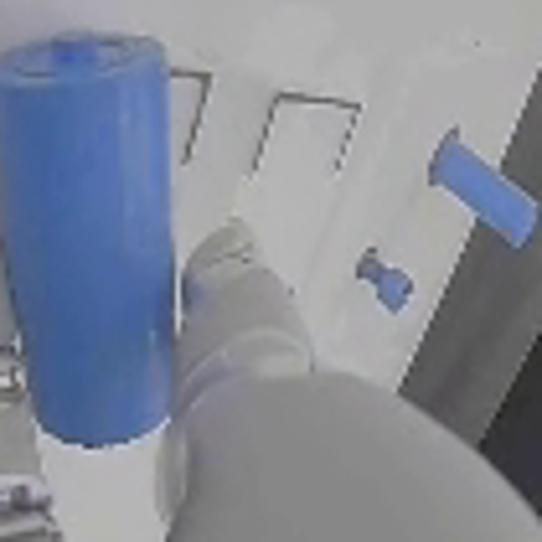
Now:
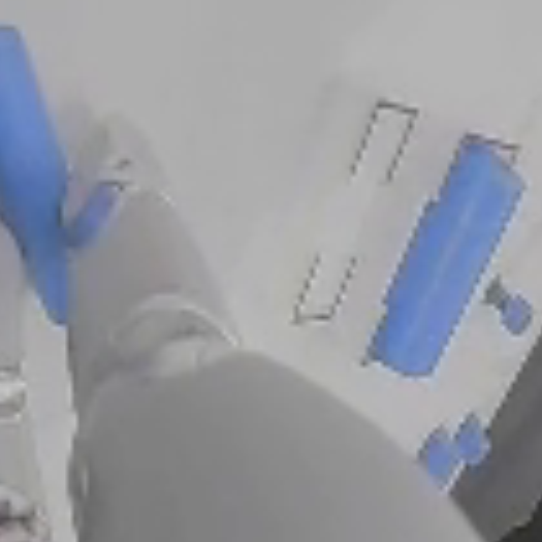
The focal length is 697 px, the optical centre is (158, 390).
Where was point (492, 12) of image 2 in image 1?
out of view
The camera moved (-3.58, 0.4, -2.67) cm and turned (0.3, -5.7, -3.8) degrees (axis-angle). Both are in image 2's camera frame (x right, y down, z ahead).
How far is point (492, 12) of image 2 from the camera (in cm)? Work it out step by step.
Same point in image 1: out of view, so can't triangulate
Depth ≈ 18.5 cm
